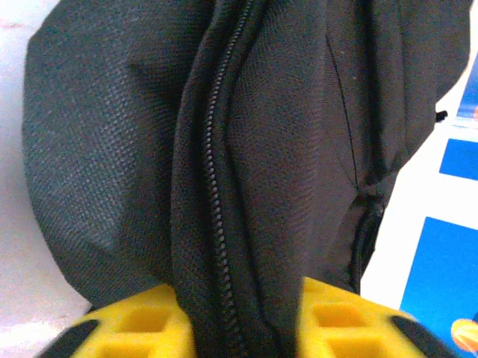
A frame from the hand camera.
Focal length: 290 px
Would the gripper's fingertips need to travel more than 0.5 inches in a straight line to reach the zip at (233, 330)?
Yes.
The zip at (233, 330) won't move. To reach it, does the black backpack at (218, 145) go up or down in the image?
Down.
